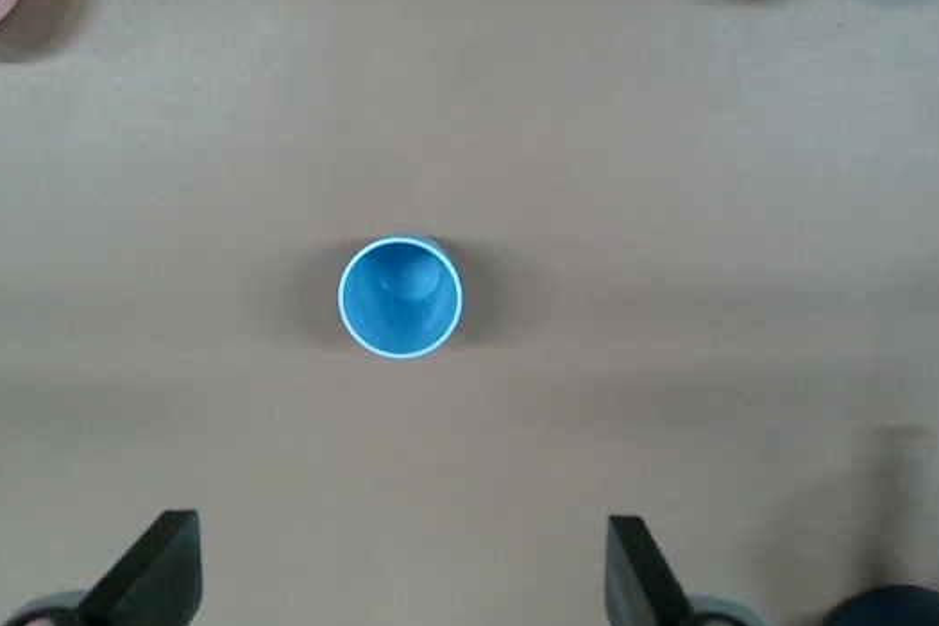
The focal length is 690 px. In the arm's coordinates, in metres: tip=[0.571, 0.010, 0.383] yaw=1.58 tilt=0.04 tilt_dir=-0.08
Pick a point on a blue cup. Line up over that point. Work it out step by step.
Blue cup: pixel (401, 287)
Going straight down, the gripper lands at: (438, 278)
Offset right in the picture ≈ -0.029 m
Offset up in the picture ≈ -0.007 m
Picture right, in the arm's axes = (cos(yaw), sin(yaw)) = (cos(1.58), sin(1.58)) = (-0.009, 1.000)
Picture up, in the arm's axes = (-sin(yaw), cos(yaw)) = (-1.000, -0.009)
Move = offset right × picture right + offset up × picture up = -0.029 × (-0.009, 1.000) + (-0.007) × (-1.000, -0.009) = (0.007, -0.029) m
Goal = tip + move = (0.571, 0.010) + (0.007, -0.029) = (0.578, -0.019) m
Distance to move = √(0.007² + (-0.029)²) = 0.030 m
Lined up already (within 0.02 m)? 0.030 ≥ 0.02, so no
